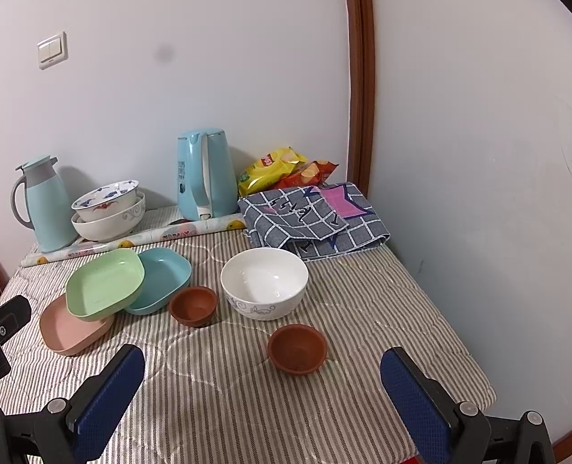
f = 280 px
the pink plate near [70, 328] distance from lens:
0.337 m.
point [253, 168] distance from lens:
0.695 m.
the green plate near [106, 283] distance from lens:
0.394 m.
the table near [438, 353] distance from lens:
0.331 m.
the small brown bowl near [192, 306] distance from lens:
0.392 m.
